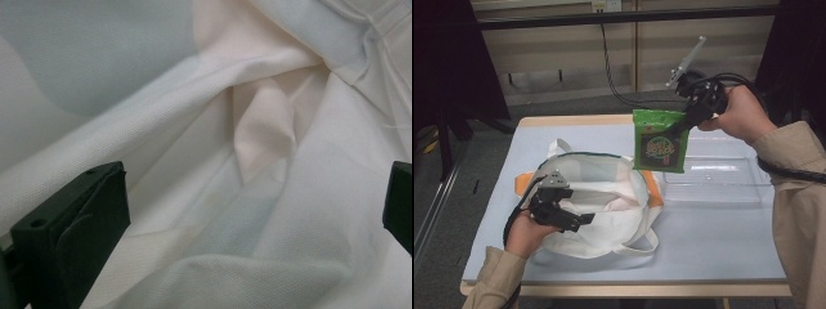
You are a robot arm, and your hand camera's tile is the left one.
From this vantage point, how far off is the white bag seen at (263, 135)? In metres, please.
0.171 metres.
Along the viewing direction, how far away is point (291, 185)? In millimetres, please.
127 millimetres.
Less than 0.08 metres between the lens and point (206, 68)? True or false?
False.
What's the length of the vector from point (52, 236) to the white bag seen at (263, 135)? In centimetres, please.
13.2 centimetres.
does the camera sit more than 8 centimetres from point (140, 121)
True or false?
True.
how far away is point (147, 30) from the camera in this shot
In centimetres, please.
16.1 centimetres.
